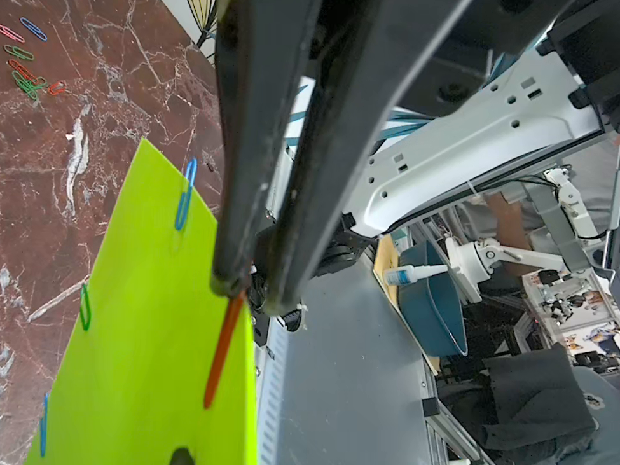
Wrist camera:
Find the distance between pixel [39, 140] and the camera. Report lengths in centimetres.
32.2
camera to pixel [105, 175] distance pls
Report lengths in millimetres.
377
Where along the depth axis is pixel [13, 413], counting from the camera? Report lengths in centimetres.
23.4
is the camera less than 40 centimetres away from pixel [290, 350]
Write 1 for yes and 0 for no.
0
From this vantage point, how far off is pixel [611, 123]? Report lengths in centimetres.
37.2
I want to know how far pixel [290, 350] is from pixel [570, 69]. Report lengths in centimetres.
36.7
